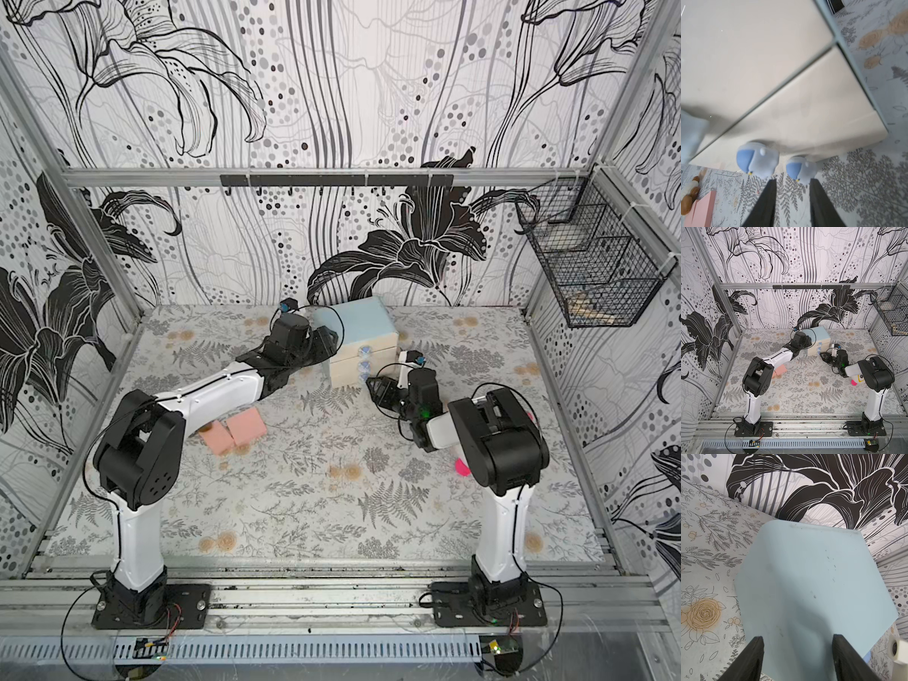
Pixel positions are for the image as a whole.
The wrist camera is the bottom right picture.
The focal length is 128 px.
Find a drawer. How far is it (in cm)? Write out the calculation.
Location: (805, 575)
Opposite edges: (773, 520), (831, 647)
Size in the image = √((831 - 773)² + (647 - 520)²) = 140 px
Actual size ≈ 10.6 cm
Depth = focal length · actual size / size in the image = 128 · 10.6 / 140 = 9.7 cm
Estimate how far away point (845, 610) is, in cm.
11.7
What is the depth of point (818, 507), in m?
0.35
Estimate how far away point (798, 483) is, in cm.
28.6
